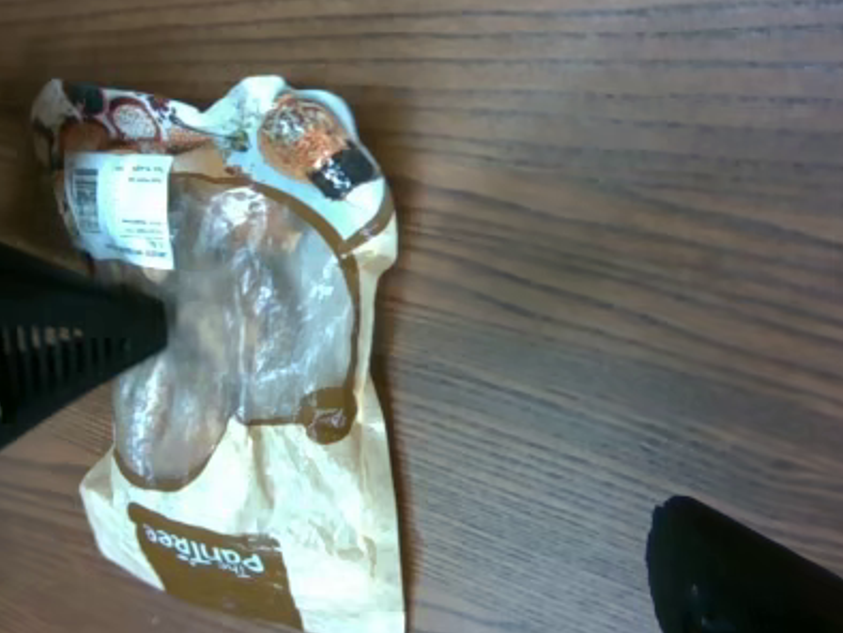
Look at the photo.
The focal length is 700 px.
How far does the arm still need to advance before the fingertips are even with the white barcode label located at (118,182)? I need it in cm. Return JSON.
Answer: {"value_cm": 16.5}
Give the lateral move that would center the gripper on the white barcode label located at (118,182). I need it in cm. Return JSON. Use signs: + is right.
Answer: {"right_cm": -7.2}
